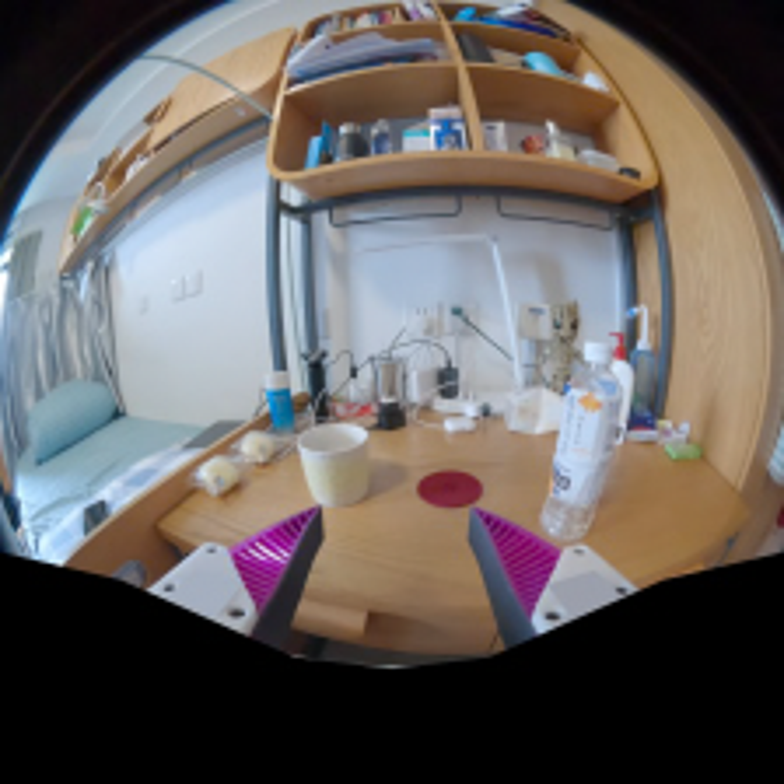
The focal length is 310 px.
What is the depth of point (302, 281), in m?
0.735
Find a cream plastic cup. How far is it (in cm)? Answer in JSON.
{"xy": [334, 463], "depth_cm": 34.2}
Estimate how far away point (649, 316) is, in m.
0.519
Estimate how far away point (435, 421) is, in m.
0.629
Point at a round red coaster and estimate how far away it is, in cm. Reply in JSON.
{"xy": [449, 488], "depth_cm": 39.3}
